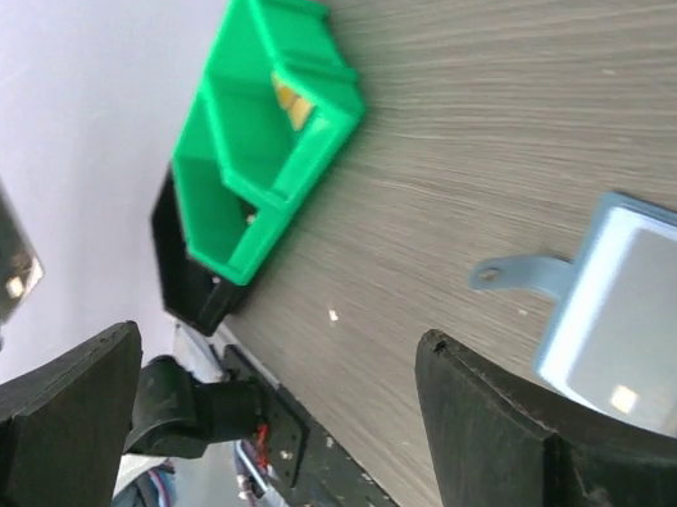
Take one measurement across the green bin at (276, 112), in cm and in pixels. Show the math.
Actual size: about 27.3 cm
Opposite edges: (215, 272), (316, 3)
Apparent size = sqrt((316 - 215)^2 + (272 - 3)^2) = 287 px
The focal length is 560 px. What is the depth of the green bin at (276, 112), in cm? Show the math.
Distance from the camera = focal length * actual size / apparent size = 560 * 27.3 / 287 = 53.3 cm
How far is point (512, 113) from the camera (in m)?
0.319
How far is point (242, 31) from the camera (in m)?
0.511
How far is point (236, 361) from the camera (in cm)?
65.6
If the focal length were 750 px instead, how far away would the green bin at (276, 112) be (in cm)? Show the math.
Distance from the camera = focal length * actual size / apparent size = 750 * 27.3 / 287 = 71.3 cm
